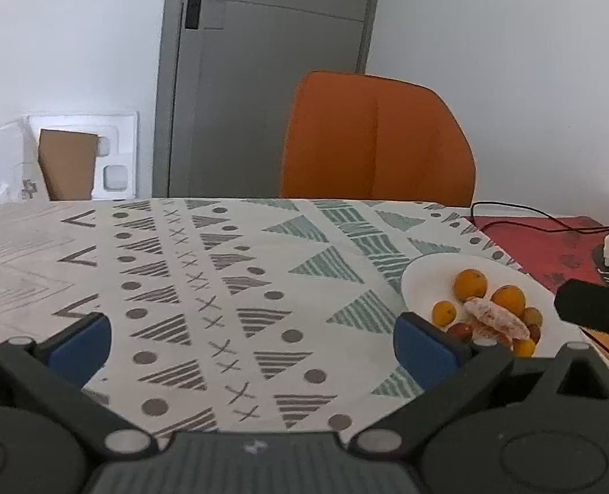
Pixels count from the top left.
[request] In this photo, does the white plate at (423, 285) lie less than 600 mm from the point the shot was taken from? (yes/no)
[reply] Yes
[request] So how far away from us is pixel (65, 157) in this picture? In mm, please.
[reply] 1462 mm
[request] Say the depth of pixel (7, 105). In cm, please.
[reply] 131.6 cm
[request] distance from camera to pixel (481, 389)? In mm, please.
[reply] 77 mm
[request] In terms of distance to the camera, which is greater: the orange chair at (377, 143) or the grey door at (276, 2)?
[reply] The grey door
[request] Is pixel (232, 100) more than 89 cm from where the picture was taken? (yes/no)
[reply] Yes
